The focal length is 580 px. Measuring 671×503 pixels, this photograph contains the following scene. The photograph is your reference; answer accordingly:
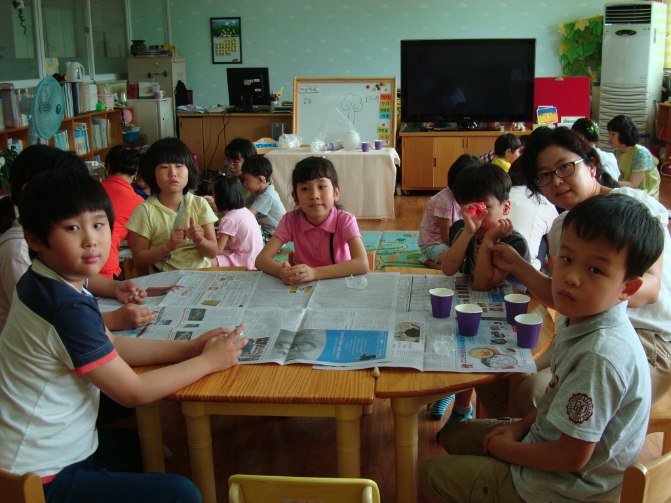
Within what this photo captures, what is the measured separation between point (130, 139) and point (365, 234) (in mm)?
3517

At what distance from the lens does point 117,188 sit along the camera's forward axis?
3053 mm

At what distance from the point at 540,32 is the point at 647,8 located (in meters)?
1.21

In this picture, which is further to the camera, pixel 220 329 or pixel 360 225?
pixel 360 225

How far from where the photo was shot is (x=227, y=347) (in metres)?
1.35

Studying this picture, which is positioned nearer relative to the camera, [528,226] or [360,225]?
[528,226]

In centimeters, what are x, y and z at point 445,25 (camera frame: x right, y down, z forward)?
(142, -291, 745)

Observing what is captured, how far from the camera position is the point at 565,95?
610 centimetres

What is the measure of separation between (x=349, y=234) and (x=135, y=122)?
571 centimetres

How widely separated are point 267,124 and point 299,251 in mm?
4865

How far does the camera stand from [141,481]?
1218mm

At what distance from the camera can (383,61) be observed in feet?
25.1

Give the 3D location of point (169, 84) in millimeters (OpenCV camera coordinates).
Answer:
(-2102, -2110, 7328)

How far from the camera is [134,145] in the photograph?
6918 millimetres

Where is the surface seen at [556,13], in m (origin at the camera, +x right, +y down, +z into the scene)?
(2.78, -2.99, 7.28)

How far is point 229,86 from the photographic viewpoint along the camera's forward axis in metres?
6.67

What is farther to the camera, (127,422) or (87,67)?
(87,67)

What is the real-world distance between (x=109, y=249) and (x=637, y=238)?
105cm

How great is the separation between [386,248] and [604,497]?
336cm

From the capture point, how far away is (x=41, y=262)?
1.19 m

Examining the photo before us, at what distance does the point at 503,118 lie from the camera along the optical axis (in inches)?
247

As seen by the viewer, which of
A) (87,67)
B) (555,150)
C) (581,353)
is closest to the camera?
(581,353)

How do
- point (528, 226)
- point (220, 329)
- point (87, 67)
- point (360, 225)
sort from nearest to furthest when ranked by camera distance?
1. point (220, 329)
2. point (528, 226)
3. point (360, 225)
4. point (87, 67)
